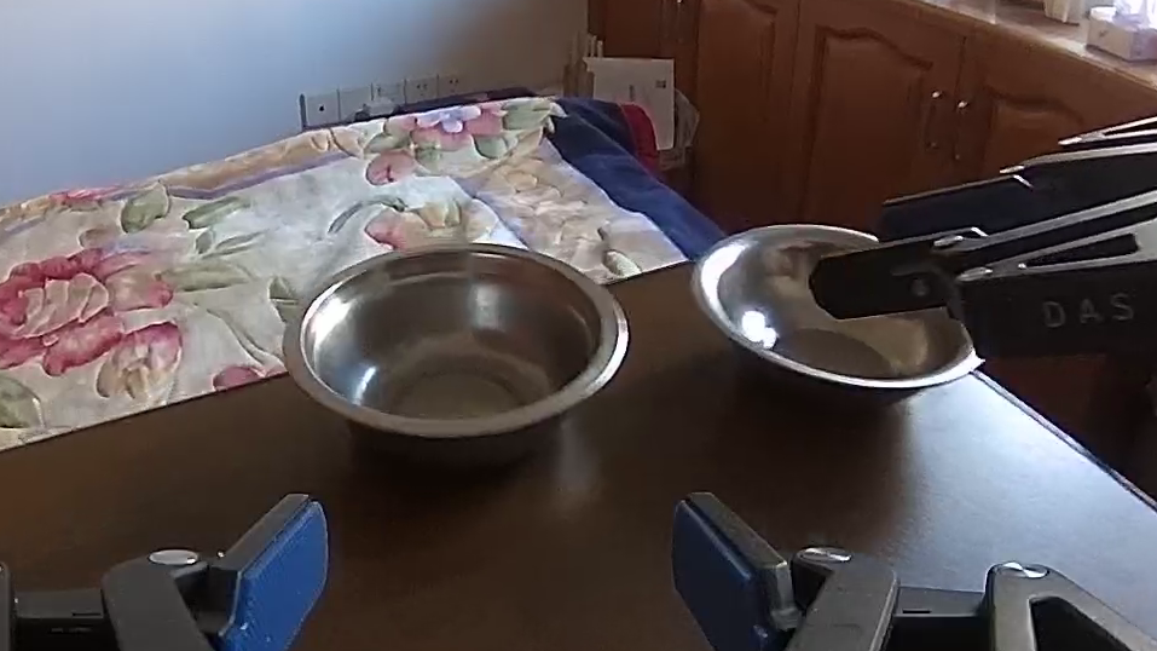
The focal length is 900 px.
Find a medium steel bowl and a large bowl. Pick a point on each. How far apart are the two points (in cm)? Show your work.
Medium steel bowl: pixel (748, 282), depth ≈ 39.8 cm
Large bowl: pixel (452, 353), depth ≈ 38.7 cm
Difference across the image ≈ 13.6 cm
Depth difference = 39.8 - 38.7 = 1.1 cm
Straight-line distance = √(difference across the image² + depth difference²) = √(13.6² + 1.1²) = 13.6 cm
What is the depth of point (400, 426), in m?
0.296
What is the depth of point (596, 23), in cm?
220.3
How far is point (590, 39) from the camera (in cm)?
216.9
